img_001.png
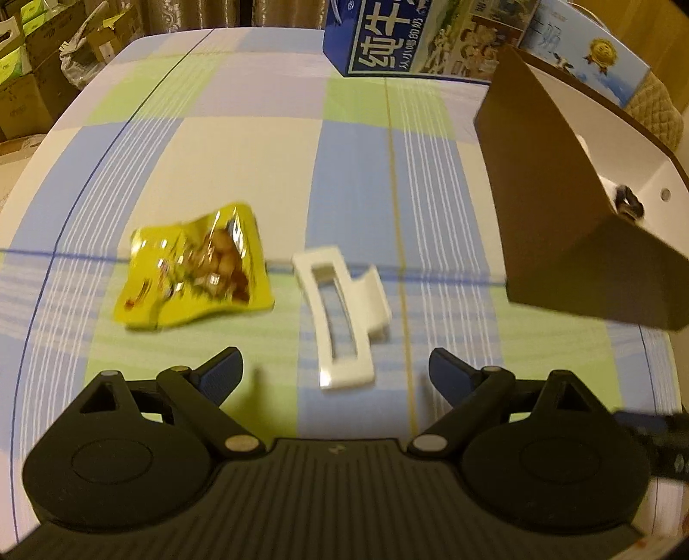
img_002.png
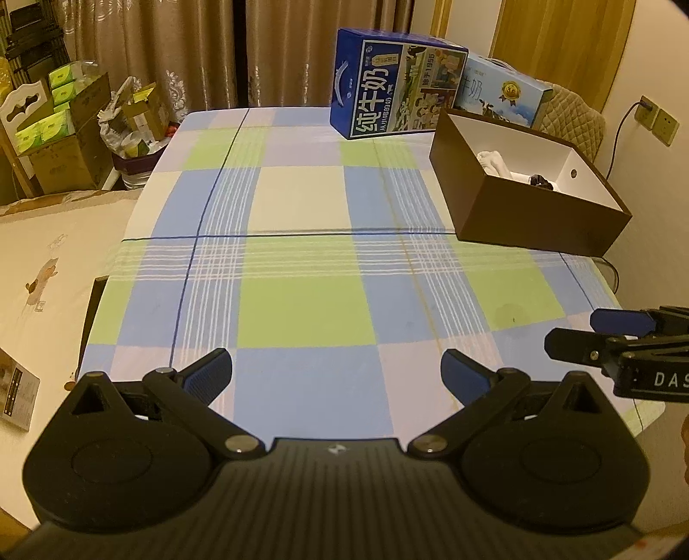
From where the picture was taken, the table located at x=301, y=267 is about 40.4 cm away.
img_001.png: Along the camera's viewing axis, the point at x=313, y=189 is 25.2 cm out.
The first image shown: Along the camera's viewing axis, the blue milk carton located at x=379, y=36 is 29.9 cm out.
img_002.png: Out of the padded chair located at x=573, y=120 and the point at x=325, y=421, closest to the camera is the point at x=325, y=421.
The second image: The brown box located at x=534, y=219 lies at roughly 41.8 cm from the camera.
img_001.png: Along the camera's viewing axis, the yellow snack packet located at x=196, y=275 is 19.6 cm out.
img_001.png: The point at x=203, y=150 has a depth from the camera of 25.8 cm.
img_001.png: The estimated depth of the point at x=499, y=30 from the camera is 31.0 cm.
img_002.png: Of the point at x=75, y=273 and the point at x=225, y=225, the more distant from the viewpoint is the point at x=75, y=273.
